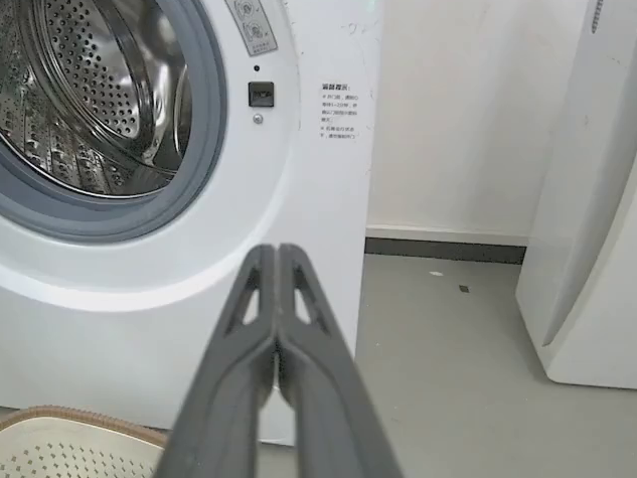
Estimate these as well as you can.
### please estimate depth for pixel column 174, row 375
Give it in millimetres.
591 millimetres

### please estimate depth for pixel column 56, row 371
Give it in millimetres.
609 millimetres

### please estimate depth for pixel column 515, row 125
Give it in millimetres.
905 millimetres

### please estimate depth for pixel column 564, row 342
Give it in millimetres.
737 millimetres

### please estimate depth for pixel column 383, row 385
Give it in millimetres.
777 millimetres

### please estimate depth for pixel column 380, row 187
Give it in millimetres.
992 millimetres

